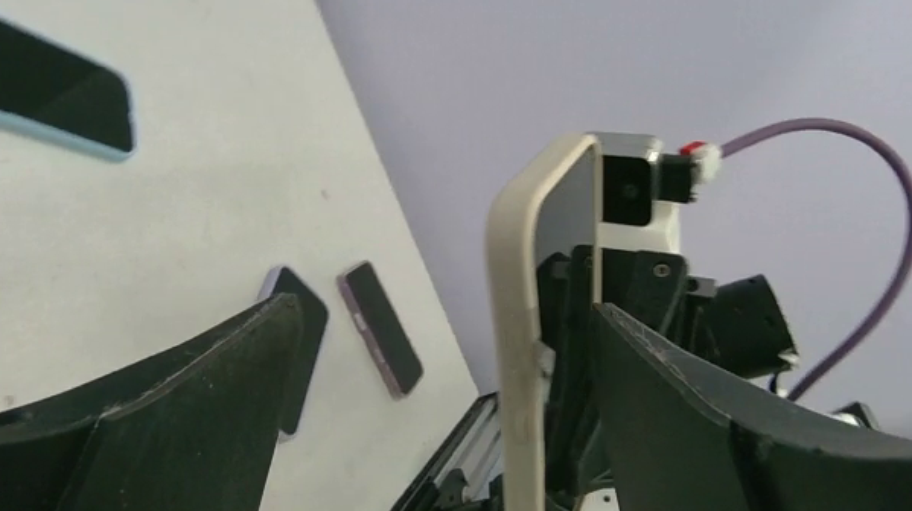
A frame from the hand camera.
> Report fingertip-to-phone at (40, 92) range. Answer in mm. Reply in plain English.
369 mm away.
